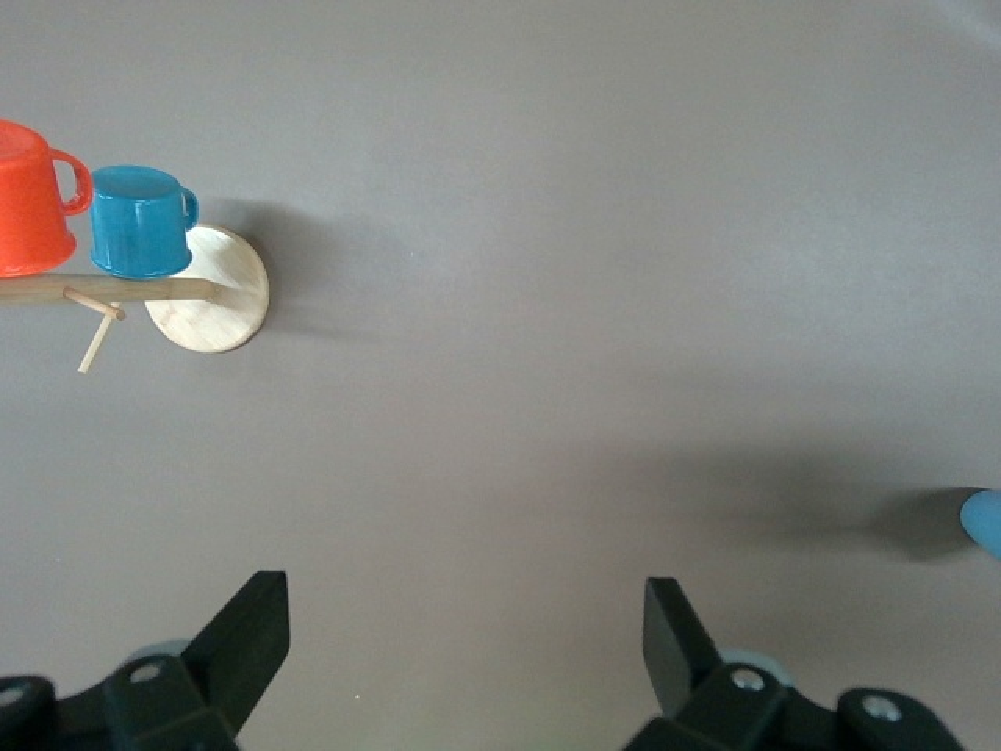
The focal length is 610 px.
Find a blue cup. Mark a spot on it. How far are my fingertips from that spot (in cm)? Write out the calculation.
Where the fingertips would meet: at (467, 611), depth ~ 16.4 cm
Blue cup: at (144, 212), depth ~ 46.4 cm
Ahead = object depth - fingertip depth = 46.4 - 16.4 = 30.0 cm
Right of the fingertips ~ -26.8 cm
Down from the fingertips ~ -19.4 cm
Total distance = sqrt(ahead**2 + right**2 + down**2) = sqrt(30.0**2 + (-26.8)**2 + (-19.4)**2) = 44.7 cm
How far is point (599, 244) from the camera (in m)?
0.60
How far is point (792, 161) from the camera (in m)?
0.58
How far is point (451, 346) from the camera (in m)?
0.63
